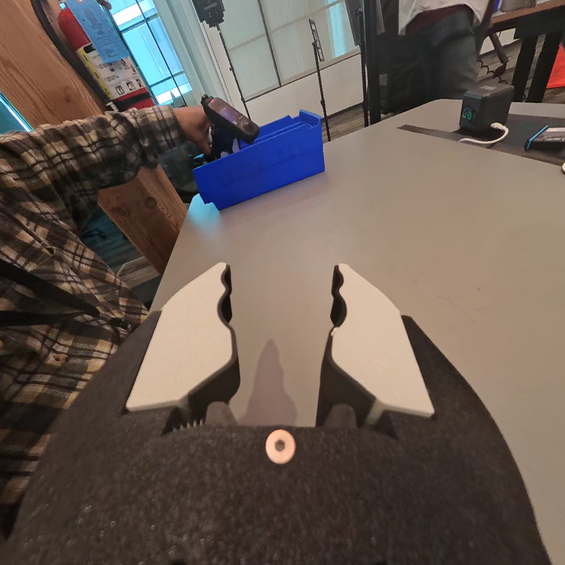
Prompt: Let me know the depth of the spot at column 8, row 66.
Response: About 524 mm.

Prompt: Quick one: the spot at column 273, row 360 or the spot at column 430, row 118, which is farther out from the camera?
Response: The spot at column 430, row 118.

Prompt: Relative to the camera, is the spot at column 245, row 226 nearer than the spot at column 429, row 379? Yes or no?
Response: No.

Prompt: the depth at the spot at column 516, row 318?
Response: About 184 mm.

